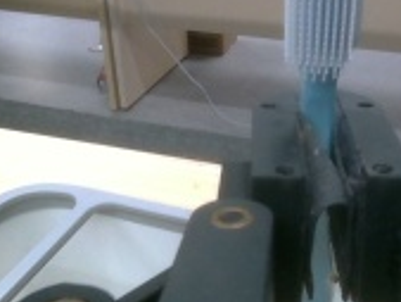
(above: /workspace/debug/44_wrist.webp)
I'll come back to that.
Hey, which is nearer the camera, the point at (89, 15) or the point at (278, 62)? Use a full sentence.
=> Weighing the point at (89, 15) against the point at (278, 62) for camera distance, the nearer is the point at (89, 15).
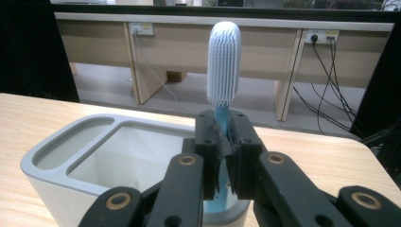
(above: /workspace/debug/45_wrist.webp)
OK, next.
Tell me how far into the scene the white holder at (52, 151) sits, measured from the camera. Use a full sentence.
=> The white holder at (52, 151) has a depth from the camera of 0.15 meters.
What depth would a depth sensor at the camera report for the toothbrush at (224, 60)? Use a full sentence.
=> Looking through the camera, the toothbrush at (224, 60) is about 0.09 meters away.
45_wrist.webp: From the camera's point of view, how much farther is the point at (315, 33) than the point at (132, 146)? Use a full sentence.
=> The depth gap between the point at (132, 146) and the farther point at (315, 33) is 1.02 meters.
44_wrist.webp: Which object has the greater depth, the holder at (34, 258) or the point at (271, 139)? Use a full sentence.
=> In terms of distance to the camera, between the holder at (34, 258) and the point at (271, 139) the larger belongs to the holder at (34, 258).
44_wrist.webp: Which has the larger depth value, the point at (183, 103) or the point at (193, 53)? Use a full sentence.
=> Measured from the camera, the farther of the point at (183, 103) and the point at (193, 53) is the point at (193, 53).
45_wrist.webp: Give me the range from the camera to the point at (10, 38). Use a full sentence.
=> The picture puts the point at (10, 38) at a depth of 1.08 meters.
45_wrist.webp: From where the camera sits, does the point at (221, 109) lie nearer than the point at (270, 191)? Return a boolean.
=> false
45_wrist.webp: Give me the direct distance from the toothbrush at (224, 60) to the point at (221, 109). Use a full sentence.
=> Between the toothbrush at (224, 60) and the point at (221, 109), the distance is 0.02 meters.
